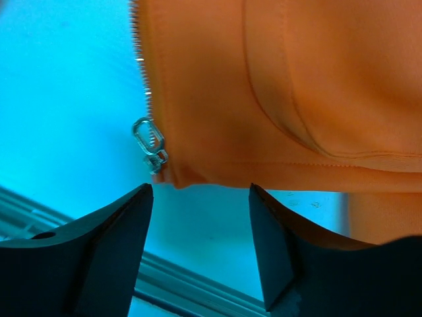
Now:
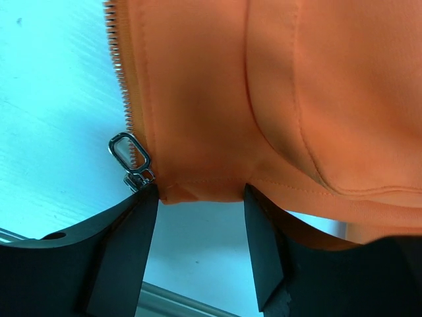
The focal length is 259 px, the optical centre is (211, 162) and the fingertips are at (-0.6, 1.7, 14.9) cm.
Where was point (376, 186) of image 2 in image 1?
[366, 150]
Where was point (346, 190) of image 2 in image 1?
[337, 152]
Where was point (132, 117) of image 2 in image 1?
[152, 105]
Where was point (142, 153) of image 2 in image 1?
[157, 137]
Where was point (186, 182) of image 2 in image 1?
[198, 163]
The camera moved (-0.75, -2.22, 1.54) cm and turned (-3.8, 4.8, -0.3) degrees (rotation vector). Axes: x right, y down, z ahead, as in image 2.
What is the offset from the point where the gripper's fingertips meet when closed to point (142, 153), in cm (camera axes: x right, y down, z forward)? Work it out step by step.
Same point in image 1: (157, 137)
Lens distortion: small
Corrected for the turn = (157, 137) rotated by (3.8, -4.8, 0.3) degrees = (133, 118)
Disparity in y = 118 − 153 = -35 px
Pixels from centre = 118 − 162 = -44 px
Depth = (focal length × move down − pixels from centre × move ahead) ÷ disparity = (259 × (-2.22) − (-44) × 1.54) ÷ (-35) = (-574.98 − (-67.76)) ÷ (-35) = -507.22 ÷ (-35) = 14.5 cm
Right of the camera = (x − centre x) × depth ÷ focal length = (142 − 211) × 14.5 ÷ 259 = -3.9 cm
Down from the camera = (y − centre y) × depth ÷ focal length = (153 − 162) × 14.5 ÷ 259 = -0.5 cm
From the fingertips = (right, down, depth) − fingertips = (-3.9, -0.5, 14.5) − (-0.6, 1.7, 14.9) = (-3.3, -2.2, -0.4) cm
If I closed now, would that point be between the fingertips? maybe
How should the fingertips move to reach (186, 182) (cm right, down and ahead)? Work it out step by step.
Same point in image 1: (198, 163)
Lens distortion: small
Corrected for the turn = (198, 163) rotated by (3.8, -4.8, 0.3) degrees = (176, 146)
Disparity in y = 146 − 182 = -36 px
Pixels from centre = 146 − 162 = -16 px
Depth = (focal length × move down − pixels from centre × move ahead) ÷ disparity = (259 × (-2.22) − (-16) × 1.54) ÷ (-36) = (-574.98 − (-24.64)) ÷ (-36) = -550.34 ÷ (-36) = 15.3 cm
Right of the camera = (x − centre x) × depth ÷ focal length = (186 − 211) × 15.3 ÷ 259 = -1.5 cm
Down from the camera = (y − centre y) × depth ÷ focal length = (182 − 162) × 15.3 ÷ 259 = 1.2 cm
From the fingertips = (right, down, depth) − fingertips = (-1.5, 1.2, 15.3) − (-0.6, 1.7, 14.9) = (-0.9, -0.5, 0.4) cm
If I closed now, would that point be between the fingertips? maybe
